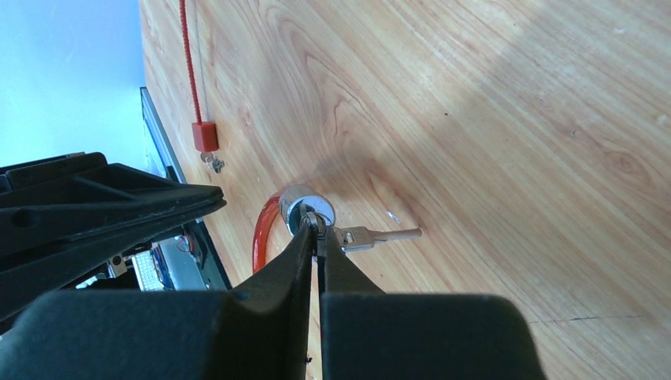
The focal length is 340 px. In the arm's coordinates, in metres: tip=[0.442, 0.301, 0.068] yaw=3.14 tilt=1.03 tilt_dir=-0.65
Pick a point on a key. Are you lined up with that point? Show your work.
Key: pixel (357, 237)
Where the gripper would land if lowered straight down: (396, 207)
Offset right in the picture: about 0.003 m
Offset up in the picture: about -0.007 m
Picture right, in the arm's axes = (cos(yaw), sin(yaw)) = (cos(3.14), sin(3.14)) = (-1.000, 0.002)
Picture up, in the arm's axes = (-sin(yaw), cos(yaw)) = (-0.002, -1.000)
Move = offset right * picture right + offset up * picture up = 0.003 * (-1.000, 0.002) + (-0.007) * (-0.002, -1.000) = (-0.003, 0.007) m
Target = tip + move = (0.442, 0.301) + (-0.003, 0.007) = (0.439, 0.308) m
Distance to move = sqrt((-0.003)^2 + 0.007^2) = 0.008 m
Lined up (within 0.02 m)? 0.008 < 0.02, so yes
